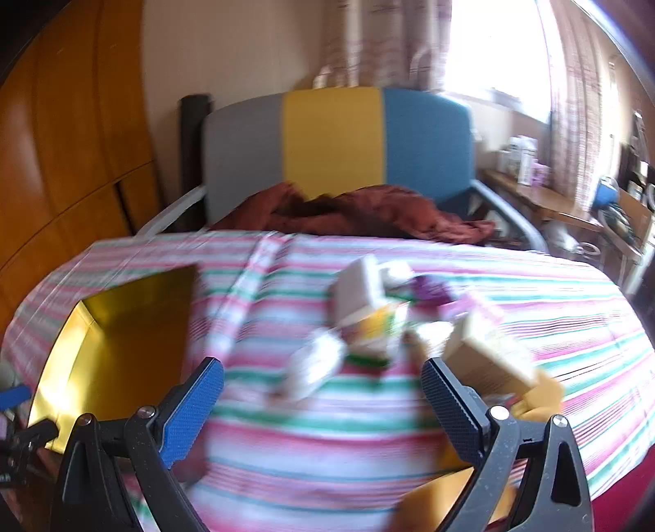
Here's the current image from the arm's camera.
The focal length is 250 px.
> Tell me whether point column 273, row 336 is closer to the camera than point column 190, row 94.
Yes
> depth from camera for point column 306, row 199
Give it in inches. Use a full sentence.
The camera sees point column 306, row 199 at a depth of 23.6 inches.
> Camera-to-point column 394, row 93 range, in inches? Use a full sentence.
The z-distance from the camera to point column 394, row 93 is 28.3 inches.
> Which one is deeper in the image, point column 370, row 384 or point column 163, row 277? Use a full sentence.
Of point column 163, row 277 and point column 370, row 384, the one sitting further away is point column 163, row 277.
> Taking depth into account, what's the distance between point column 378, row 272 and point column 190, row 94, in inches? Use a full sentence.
The segment joining point column 378, row 272 and point column 190, row 94 has a length of 50.2 inches.
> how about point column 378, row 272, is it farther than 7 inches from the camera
Yes
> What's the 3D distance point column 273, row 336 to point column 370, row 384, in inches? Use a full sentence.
The Euclidean distance from point column 273, row 336 to point column 370, row 384 measures 4.9 inches.
